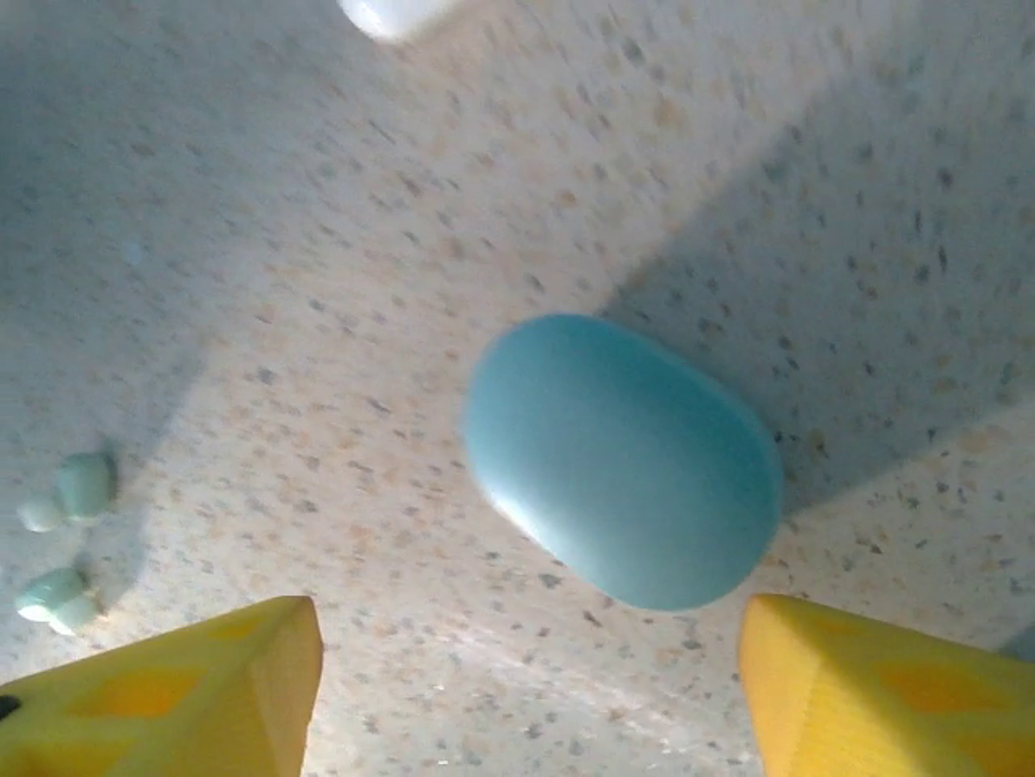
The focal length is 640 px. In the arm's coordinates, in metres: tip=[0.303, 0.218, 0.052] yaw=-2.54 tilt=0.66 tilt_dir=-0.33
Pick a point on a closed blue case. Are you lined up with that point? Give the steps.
Closed blue case: pixel (623, 462)
Where the gripper would land if lowered vertically: (574, 598)
Offset right in the image ≈ 0.011 m
Offset up in the image ≈ 0.024 m
Image right, in the arm's axes = (cos(yaw), sin(yaw)) = (cos(-2.54), sin(-2.54)) = (-0.824, -0.566)
Image up, in the arm's axes = (-sin(yaw), cos(yaw)) = (0.566, -0.824)
Move = offset right × image right + offset up × image up = 0.011 × (-0.824, -0.566) + 0.024 × (0.566, -0.824) = (0.005, -0.026) m
Target = tip + move = (0.303, 0.218) + (0.005, -0.026) = (0.308, 0.192) m
Distance to move = √(0.005² + (-0.026)²) = 0.026 m
Lined up (within 0.02 m)? 0.026 ≥ 0.02, so no
